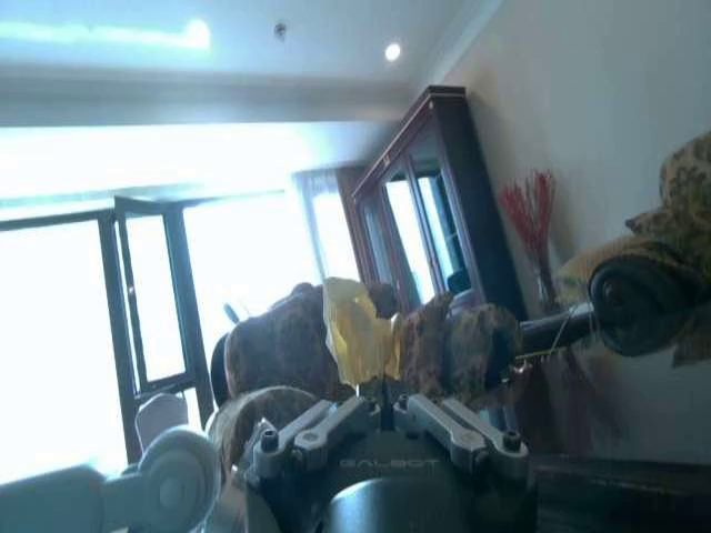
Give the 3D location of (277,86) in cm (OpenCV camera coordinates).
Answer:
(-70.8, -120.9, 312.9)

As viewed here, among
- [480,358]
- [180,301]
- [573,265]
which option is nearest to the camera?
[480,358]

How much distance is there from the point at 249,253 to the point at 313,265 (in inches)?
28.52

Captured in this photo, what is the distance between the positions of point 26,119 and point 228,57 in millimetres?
1324

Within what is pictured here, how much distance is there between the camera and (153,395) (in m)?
3.316

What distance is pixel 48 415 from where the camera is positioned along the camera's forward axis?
3.028 meters

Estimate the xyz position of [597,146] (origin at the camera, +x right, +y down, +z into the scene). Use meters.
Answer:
(1.534, -0.609, 2.316)

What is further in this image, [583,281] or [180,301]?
[180,301]

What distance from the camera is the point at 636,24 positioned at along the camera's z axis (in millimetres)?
2069

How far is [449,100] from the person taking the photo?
3048mm

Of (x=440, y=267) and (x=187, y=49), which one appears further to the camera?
(x=440, y=267)

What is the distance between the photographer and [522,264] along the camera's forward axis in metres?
2.902

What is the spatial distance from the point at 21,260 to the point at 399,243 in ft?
11.262

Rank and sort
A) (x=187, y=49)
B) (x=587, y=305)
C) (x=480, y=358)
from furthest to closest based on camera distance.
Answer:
(x=187, y=49) > (x=587, y=305) > (x=480, y=358)

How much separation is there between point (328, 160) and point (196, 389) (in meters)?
2.246

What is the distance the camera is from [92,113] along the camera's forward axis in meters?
2.516

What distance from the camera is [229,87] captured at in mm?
2958

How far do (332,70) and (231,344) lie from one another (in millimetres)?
2224

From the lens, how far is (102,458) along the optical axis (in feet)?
9.815

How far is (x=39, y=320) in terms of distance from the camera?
3.154 metres

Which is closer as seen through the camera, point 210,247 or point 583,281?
point 583,281

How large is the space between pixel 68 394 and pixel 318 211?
2699 millimetres

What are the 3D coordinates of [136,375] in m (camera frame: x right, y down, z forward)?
(-2.040, 0.713, 3.291)
